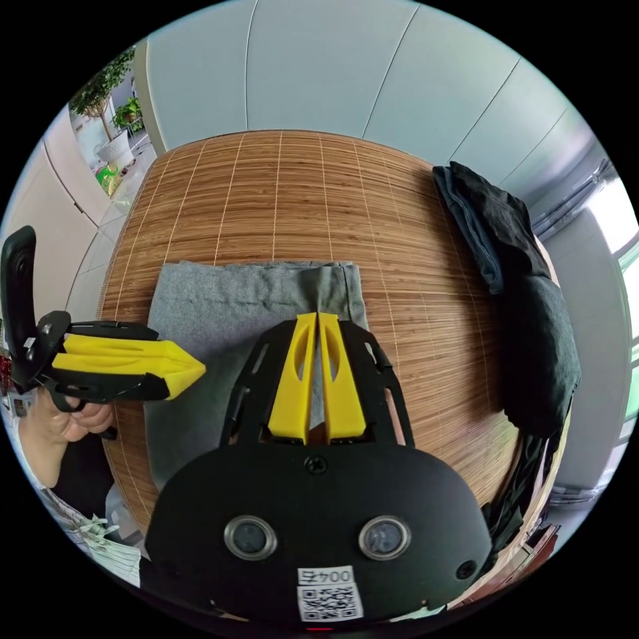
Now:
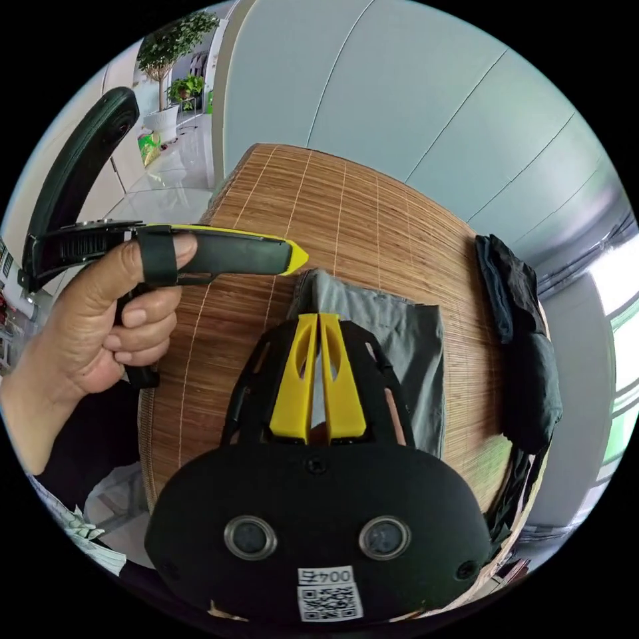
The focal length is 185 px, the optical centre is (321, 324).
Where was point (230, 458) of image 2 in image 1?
on the gripper
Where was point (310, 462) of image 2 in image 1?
on the gripper
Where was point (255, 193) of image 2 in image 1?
[152, 206]
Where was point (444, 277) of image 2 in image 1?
[383, 222]
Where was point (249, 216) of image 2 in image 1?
[144, 231]
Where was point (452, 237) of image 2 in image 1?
[397, 174]
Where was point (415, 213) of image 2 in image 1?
[336, 159]
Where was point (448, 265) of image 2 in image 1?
[390, 207]
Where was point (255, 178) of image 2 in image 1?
[154, 191]
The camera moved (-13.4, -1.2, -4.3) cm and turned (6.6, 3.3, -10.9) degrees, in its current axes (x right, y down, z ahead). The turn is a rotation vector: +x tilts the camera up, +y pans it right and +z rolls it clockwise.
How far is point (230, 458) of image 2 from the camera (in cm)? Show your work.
In image 1: it moves with the camera, so can't triangulate
Depth ≈ 4.4 cm
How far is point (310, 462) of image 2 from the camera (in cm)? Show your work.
In image 1: it moves with the camera, so can't triangulate
Depth ≈ 4.6 cm
